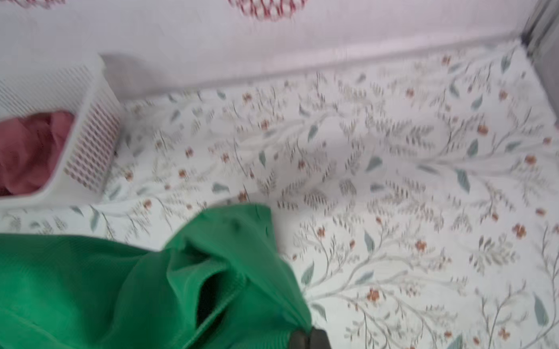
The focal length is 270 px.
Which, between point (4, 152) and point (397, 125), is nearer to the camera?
point (397, 125)

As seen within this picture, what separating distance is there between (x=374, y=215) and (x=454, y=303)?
0.469 ft

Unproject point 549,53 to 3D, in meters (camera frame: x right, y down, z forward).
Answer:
(0.483, -0.203, 0.438)

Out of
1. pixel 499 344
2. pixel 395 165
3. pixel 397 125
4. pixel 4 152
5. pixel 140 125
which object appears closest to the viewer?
pixel 499 344

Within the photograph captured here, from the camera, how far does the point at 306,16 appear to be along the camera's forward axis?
48.4cm

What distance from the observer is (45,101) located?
613mm

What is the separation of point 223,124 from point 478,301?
0.475m

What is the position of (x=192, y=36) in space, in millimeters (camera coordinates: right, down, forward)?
(-155, -234, 530)

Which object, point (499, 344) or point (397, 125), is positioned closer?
point (499, 344)

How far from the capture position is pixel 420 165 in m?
0.389

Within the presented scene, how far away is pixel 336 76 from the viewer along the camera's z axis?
0.506 m

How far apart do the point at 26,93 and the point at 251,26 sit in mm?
468

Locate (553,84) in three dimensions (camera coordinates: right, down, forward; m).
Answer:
(0.486, -0.150, 0.432)

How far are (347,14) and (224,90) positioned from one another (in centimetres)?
26.4

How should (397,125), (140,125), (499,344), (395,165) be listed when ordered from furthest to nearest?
(140,125)
(397,125)
(395,165)
(499,344)

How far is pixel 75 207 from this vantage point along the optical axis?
0.530 metres

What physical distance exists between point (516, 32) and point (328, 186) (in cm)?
45.0

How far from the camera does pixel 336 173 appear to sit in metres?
0.421

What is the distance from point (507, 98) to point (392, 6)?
0.778 feet

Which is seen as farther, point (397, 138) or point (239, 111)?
point (239, 111)

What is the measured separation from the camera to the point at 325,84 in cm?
50.3

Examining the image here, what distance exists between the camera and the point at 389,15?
470 mm

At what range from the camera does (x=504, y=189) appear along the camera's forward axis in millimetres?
342
